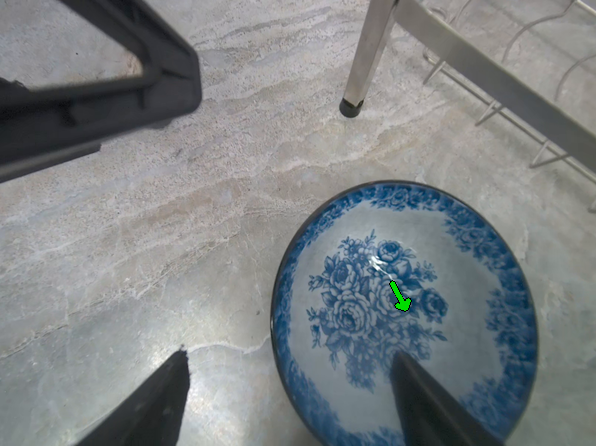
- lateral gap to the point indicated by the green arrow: right: 2.6 inches
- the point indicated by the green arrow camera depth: 5.9 inches
